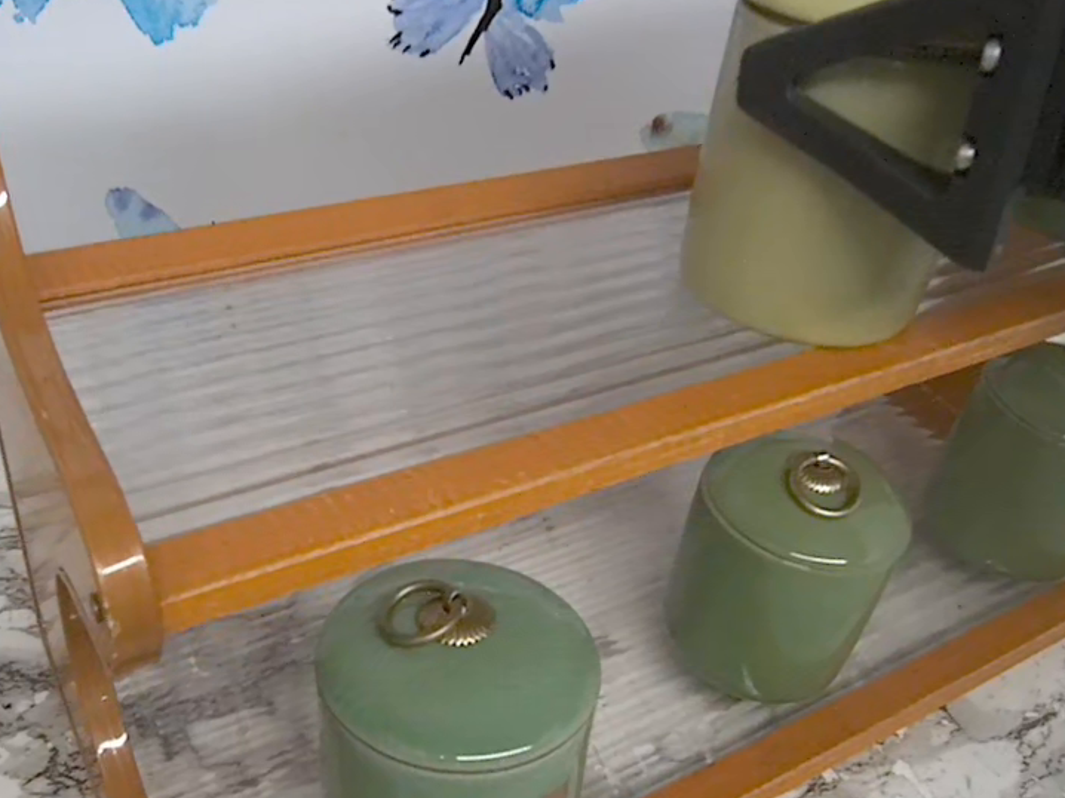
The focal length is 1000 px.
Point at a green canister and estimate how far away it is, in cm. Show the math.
Pixel: (460, 669)
Edge pixels: (321, 742), (582, 779)
Apparent size = √((582 - 321)² + (779 - 742)²) = 264 px
Physical size ≈ 7.0 cm
Depth = focal length × physical size / apparent size = 1000 × 7.0 / 264 = 26.5 cm
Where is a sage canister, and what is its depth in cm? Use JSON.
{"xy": [1064, 427], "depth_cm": 39.7}
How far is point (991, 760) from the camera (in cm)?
40.6
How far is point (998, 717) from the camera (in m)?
0.423
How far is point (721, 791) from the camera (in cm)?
35.4
